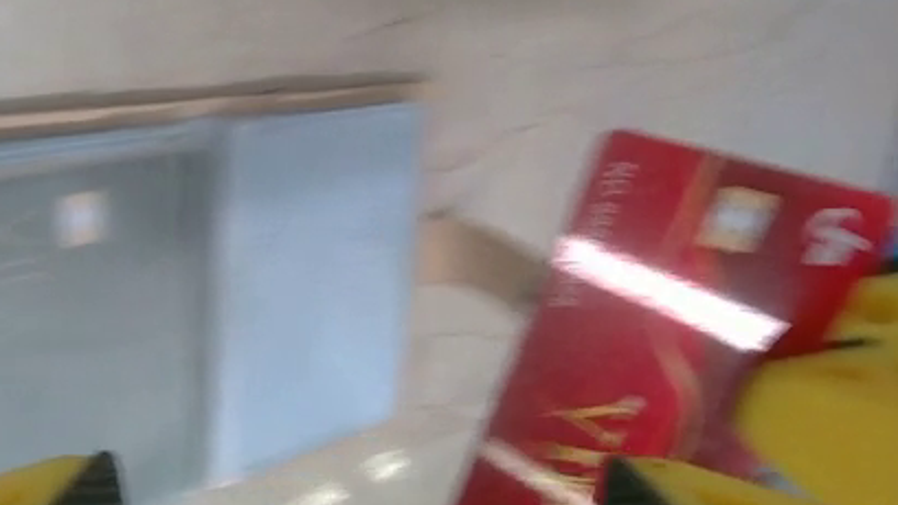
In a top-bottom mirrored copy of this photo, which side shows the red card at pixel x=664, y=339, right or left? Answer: right
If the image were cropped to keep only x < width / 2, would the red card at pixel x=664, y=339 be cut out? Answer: yes
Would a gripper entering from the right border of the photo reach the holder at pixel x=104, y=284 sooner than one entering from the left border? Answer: no
